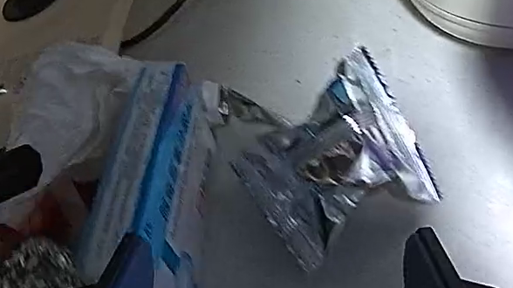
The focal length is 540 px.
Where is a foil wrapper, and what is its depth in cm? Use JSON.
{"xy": [307, 177], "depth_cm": 21.6}
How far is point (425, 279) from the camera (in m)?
0.094
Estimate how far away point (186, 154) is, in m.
0.229
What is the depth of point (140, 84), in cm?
22.9
